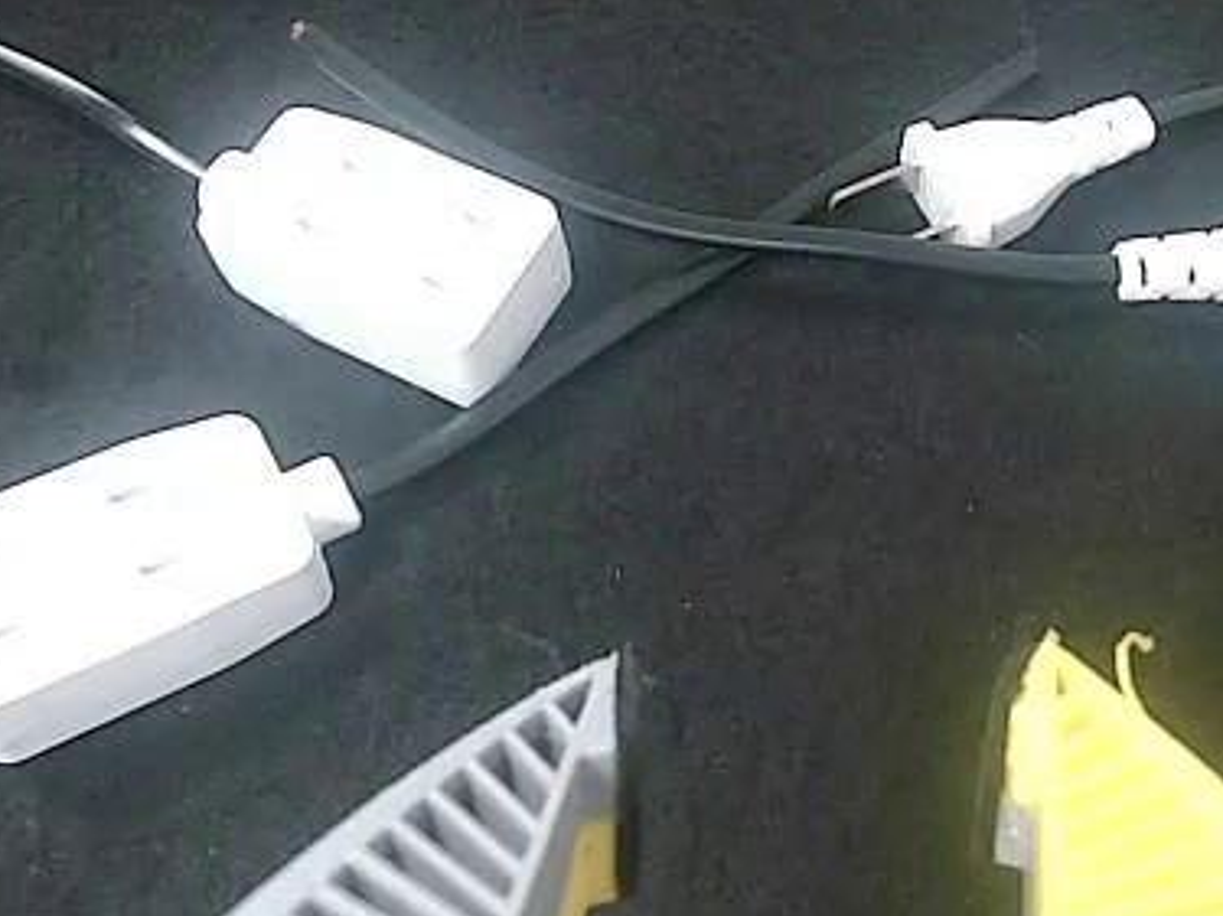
If the photo were mistakenly rotated 180 degrees and then flipped left-to-right, which side of centre would the corded white block at (422,265) be on, right or left? Answer: left
Scanning the photo bottom row first and moving up, which gets encountered later, the white plug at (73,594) or the corded white block at (422,265)? Answer: the corded white block
Which side of the white plug is the corded white block at (422,265) not on, left or right? Answer: left
After a top-bottom mirror of this image, would the white plug sit in the left or right half? Answer: left
Treated as a south-up map, would the white plug lie to the south of the corded white block at (422,265)? Answer: no
